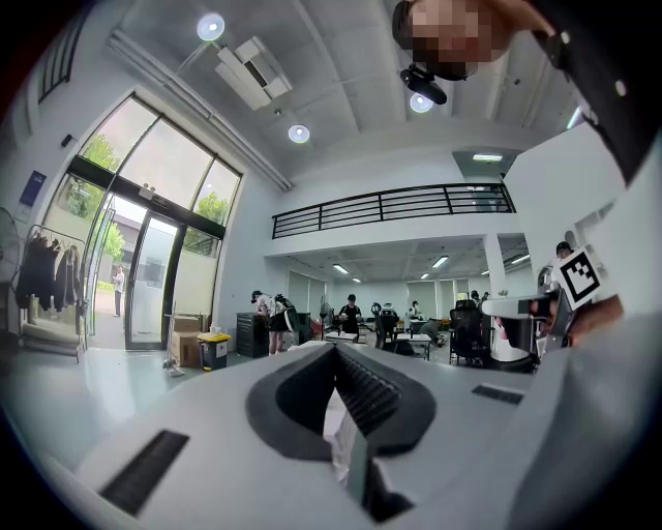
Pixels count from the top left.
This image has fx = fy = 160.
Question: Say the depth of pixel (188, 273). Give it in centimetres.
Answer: 250.4 centimetres

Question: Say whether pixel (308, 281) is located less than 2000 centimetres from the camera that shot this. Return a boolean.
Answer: true

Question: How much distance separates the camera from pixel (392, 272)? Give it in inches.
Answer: 222.3 inches

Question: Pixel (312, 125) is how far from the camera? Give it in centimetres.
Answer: 356.1 centimetres

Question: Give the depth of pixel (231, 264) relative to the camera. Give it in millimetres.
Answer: 3206 millimetres

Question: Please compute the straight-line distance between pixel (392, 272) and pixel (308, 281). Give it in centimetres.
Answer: 332.0 centimetres

